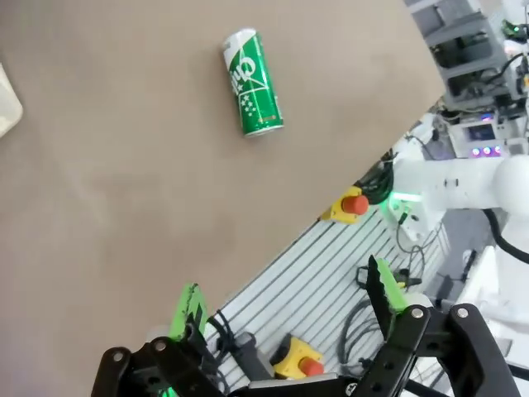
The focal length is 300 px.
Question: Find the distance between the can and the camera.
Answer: ~33.9 centimeters.

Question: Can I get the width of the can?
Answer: ~4.9 centimeters.

